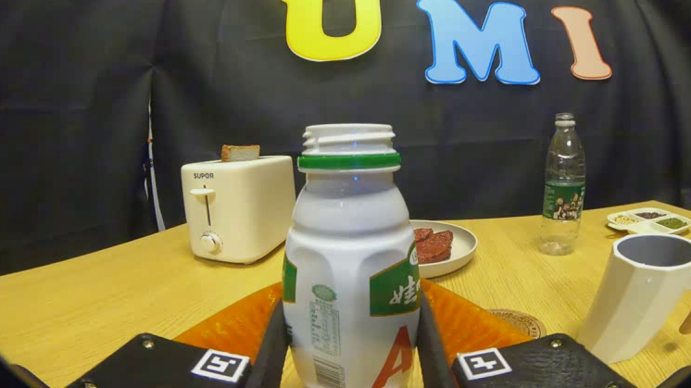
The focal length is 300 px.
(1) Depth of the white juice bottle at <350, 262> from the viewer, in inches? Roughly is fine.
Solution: Maybe 4 in.
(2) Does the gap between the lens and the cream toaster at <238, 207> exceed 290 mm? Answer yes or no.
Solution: yes
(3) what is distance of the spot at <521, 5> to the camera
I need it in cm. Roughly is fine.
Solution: I'd say 63 cm.
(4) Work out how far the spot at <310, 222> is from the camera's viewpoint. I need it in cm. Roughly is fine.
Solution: I'd say 10 cm.
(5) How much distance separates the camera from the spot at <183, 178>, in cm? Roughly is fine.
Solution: The depth is 38 cm.
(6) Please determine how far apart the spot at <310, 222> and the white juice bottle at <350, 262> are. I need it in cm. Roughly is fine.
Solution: 2 cm or so.
